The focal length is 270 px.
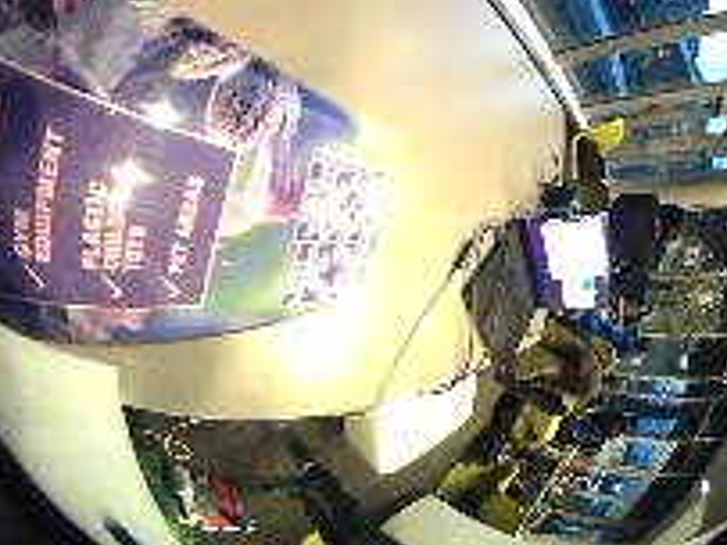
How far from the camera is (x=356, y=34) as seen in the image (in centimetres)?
27.6

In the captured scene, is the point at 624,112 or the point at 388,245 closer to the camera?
the point at 388,245

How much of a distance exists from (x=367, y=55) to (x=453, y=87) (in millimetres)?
208

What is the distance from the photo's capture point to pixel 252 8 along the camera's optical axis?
0.654ft

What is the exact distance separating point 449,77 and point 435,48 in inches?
2.50

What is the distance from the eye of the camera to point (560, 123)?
78.2 cm

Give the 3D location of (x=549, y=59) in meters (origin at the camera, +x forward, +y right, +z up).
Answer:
(1.448, 1.623, 1.688)

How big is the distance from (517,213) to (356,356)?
532mm

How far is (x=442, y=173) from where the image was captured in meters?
0.44

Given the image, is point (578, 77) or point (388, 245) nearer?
point (388, 245)

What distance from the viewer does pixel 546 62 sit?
1389 mm

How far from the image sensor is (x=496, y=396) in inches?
74.23

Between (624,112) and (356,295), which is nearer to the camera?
(356,295)

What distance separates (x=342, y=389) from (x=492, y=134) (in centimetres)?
57.9

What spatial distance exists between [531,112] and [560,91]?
1.98 m

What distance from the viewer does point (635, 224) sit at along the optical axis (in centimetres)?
102.1

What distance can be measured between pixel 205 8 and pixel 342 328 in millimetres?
427

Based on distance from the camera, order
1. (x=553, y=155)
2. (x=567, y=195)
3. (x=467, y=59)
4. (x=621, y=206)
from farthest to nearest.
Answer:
(x=621, y=206)
(x=553, y=155)
(x=567, y=195)
(x=467, y=59)

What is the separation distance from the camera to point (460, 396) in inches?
49.14

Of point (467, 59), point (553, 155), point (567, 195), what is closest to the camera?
point (467, 59)

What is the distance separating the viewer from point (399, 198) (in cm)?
39.4

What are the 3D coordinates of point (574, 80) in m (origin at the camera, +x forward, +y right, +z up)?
(1.787, 2.269, 1.817)

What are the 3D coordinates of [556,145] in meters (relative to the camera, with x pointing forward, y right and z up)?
(0.773, 0.732, 0.420)
